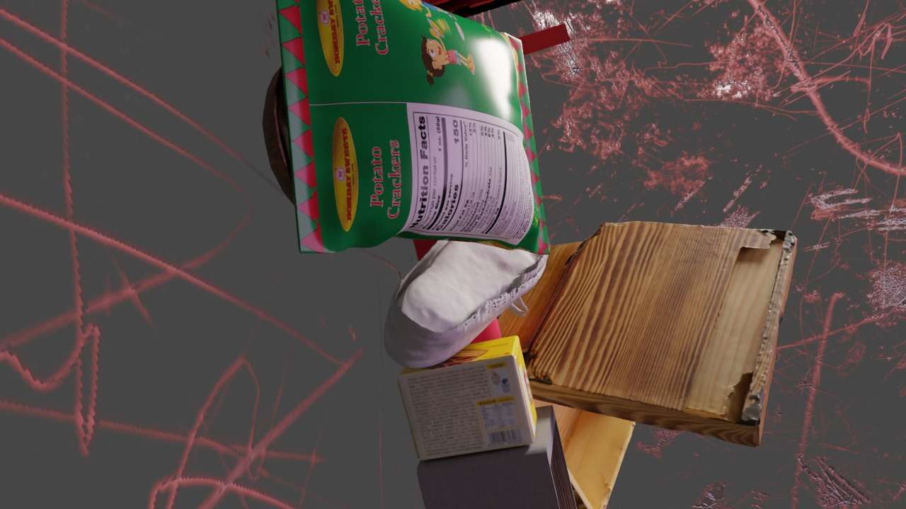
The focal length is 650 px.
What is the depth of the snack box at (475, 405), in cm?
58.0
